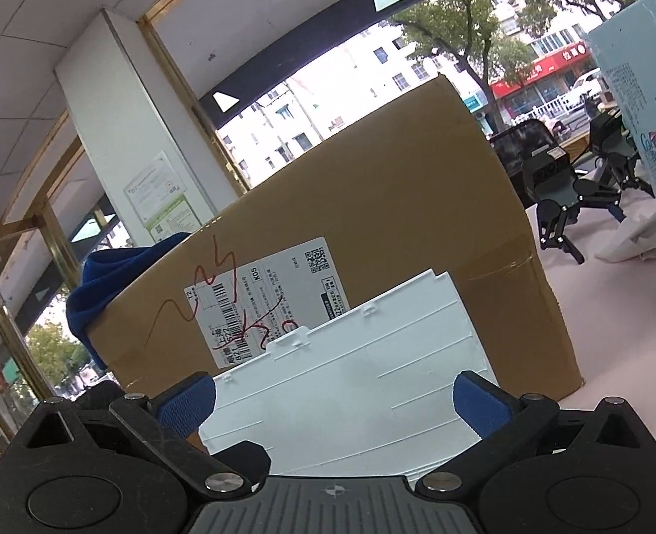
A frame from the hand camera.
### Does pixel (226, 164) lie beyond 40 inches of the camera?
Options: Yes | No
Yes

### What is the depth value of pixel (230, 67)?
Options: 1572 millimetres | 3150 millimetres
3150 millimetres

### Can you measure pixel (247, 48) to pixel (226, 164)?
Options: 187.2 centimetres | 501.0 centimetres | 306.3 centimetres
187.2 centimetres

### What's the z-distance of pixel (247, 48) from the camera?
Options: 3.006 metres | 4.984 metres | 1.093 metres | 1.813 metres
3.006 metres

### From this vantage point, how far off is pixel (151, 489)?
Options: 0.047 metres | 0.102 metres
0.047 metres

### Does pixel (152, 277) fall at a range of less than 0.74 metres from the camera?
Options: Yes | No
Yes

